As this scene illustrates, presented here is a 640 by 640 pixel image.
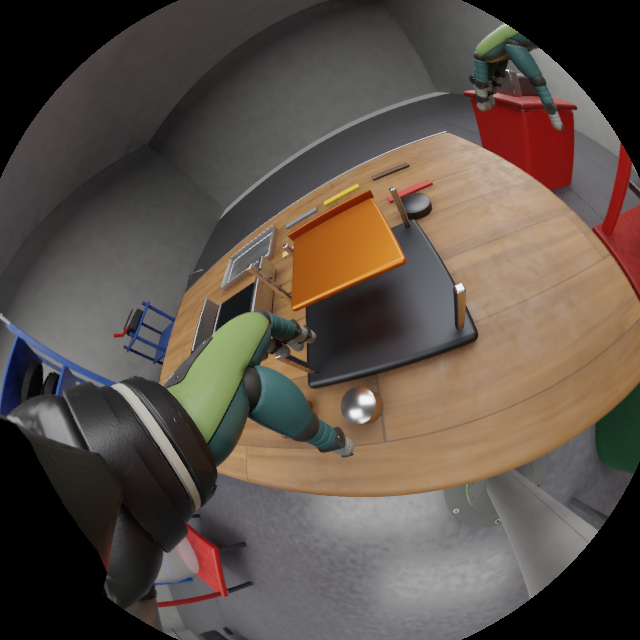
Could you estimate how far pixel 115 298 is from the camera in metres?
2.912

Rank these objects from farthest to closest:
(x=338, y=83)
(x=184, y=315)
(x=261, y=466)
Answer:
(x=338, y=83) > (x=184, y=315) > (x=261, y=466)

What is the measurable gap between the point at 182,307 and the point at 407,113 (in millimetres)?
5779

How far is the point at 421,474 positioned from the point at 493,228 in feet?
1.399

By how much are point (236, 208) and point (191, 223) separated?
1543mm

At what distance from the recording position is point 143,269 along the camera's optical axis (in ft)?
12.027

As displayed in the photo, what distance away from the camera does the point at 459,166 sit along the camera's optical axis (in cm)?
37.8

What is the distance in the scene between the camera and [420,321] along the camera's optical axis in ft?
0.913

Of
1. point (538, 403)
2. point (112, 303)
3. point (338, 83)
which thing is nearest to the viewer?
point (538, 403)

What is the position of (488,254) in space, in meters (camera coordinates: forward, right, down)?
(0.268, 0.288, -0.112)

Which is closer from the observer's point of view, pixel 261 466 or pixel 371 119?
pixel 261 466

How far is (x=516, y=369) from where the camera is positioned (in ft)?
0.610

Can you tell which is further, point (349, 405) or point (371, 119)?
point (371, 119)

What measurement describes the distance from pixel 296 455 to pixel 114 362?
454.9 cm

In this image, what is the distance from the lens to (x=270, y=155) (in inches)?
214.42

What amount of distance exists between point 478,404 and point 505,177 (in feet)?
1.720

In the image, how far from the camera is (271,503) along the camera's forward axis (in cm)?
108.0

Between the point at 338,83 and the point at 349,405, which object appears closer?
the point at 349,405

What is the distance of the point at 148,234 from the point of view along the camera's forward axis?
389.8cm

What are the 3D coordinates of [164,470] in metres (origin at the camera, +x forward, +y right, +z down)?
(0.036, -0.043, 0.041)

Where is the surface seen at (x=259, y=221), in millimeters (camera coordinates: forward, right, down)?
(3511, -1122, -1826)

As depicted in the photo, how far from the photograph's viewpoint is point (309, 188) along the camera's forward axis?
9.802 feet

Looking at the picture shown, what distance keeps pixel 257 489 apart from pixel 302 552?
605 millimetres
